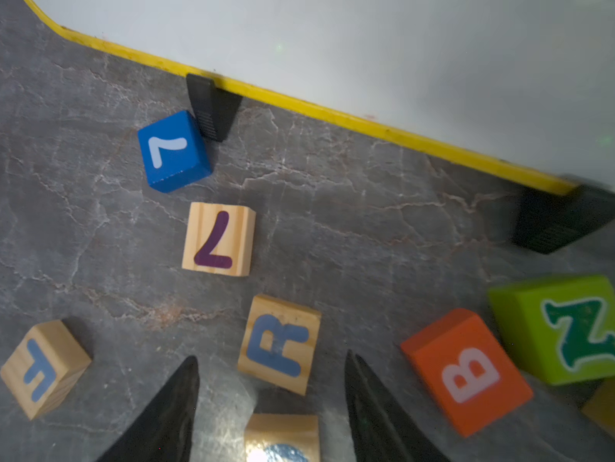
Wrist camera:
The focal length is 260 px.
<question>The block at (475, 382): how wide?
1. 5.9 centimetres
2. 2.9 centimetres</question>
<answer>2</answer>
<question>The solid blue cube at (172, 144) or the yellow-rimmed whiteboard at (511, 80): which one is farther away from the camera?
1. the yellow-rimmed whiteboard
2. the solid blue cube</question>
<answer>2</answer>
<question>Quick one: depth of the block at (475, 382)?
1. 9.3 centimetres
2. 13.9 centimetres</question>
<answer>1</answer>
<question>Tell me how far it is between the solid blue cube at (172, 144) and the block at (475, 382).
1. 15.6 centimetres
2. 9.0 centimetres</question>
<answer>1</answer>
